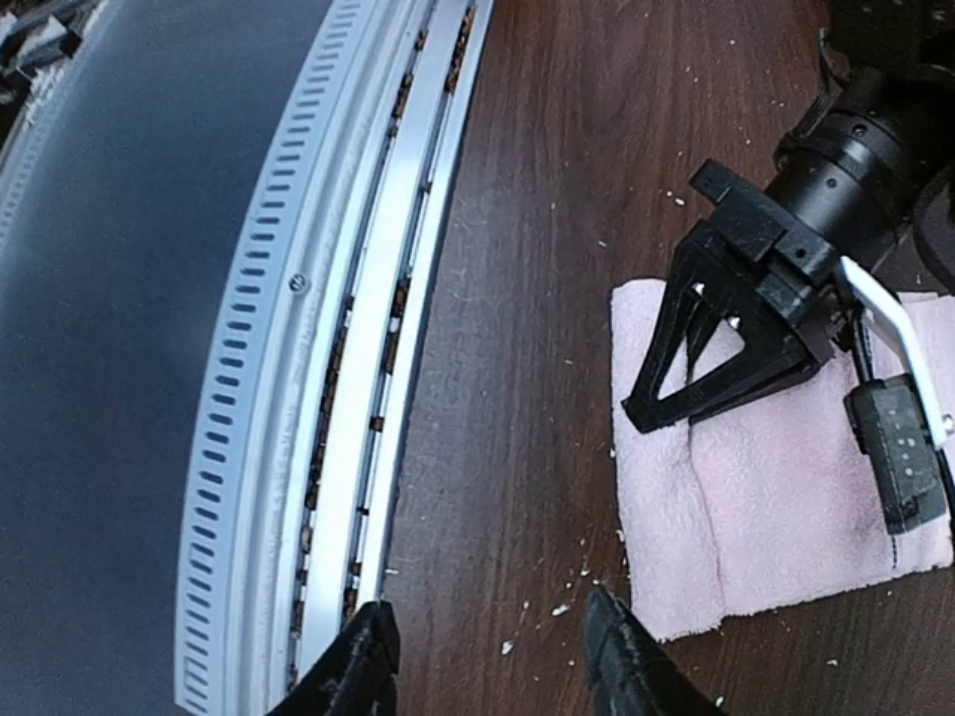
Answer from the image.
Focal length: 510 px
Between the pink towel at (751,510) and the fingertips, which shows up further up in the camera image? the pink towel at (751,510)
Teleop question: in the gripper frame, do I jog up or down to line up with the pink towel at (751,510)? down
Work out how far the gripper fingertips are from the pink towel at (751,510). 16.5 centimetres
